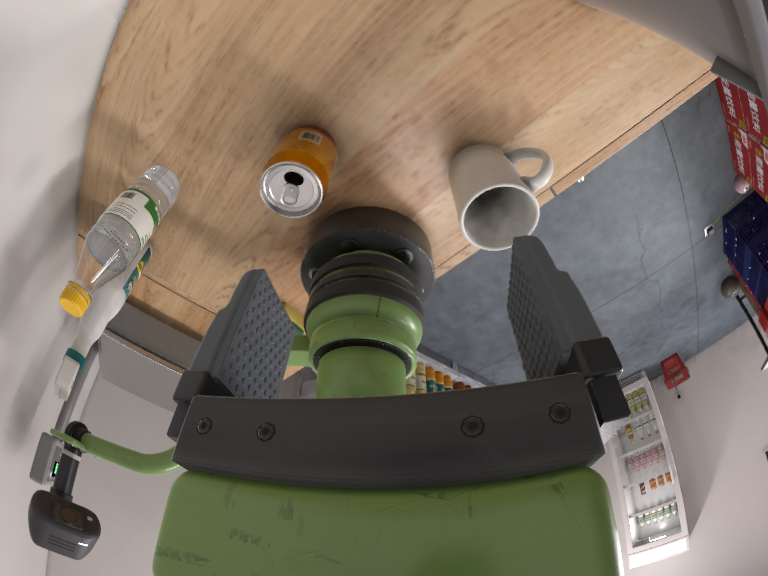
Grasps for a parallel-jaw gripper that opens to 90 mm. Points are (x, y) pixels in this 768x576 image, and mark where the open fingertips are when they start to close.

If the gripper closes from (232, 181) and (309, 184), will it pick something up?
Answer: No

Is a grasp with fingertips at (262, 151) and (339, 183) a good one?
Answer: Yes

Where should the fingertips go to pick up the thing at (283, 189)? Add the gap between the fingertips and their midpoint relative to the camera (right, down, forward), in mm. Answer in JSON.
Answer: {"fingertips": [[258, 155], [338, 190]], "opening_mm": 86, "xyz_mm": [-83, -111, 300]}

